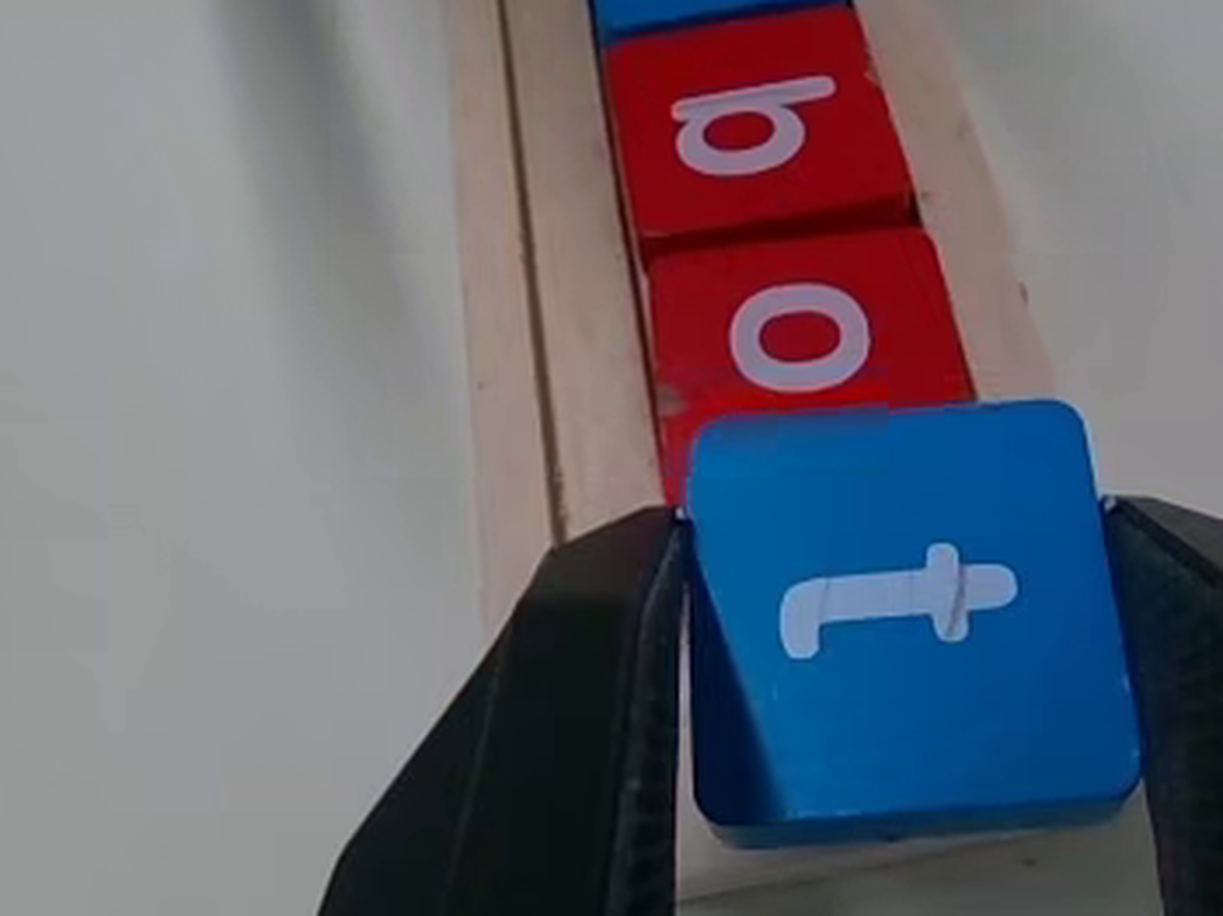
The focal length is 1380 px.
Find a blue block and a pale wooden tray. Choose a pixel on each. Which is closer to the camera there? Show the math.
Blue block: at (928, 691), depth ≈ 9.4 cm
Pale wooden tray: at (555, 343), depth ≈ 15.1 cm
Compare the depths: 9.4 < 15.1
Closer to the camera: blue block
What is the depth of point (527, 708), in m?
0.07
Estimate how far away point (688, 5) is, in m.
0.17
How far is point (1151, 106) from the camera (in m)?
0.17
